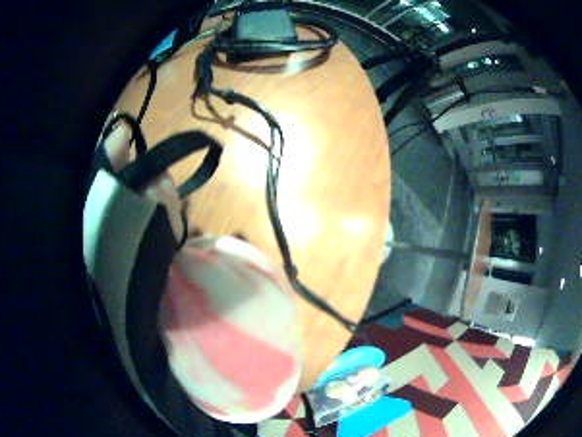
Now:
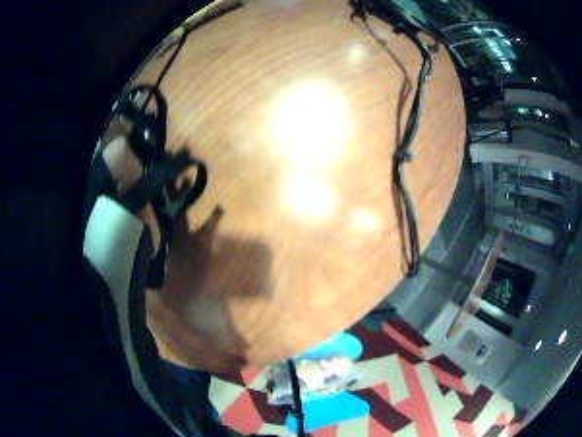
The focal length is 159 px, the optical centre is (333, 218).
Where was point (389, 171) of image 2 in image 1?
[284, 282]
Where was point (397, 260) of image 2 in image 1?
[334, 332]
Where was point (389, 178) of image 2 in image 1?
[288, 288]
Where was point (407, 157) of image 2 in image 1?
[293, 269]
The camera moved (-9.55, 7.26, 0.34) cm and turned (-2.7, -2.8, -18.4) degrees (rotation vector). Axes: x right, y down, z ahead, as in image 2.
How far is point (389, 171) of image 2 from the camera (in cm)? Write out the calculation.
Match in image 1: (284, 282)
Lens distortion: too large to triangulate
Depth by eye ≈ 12.3 cm
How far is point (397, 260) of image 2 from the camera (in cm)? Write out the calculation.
Match in image 1: (334, 332)
Lens distortion: too large to triangulate
Depth by eye ≈ 14.9 cm
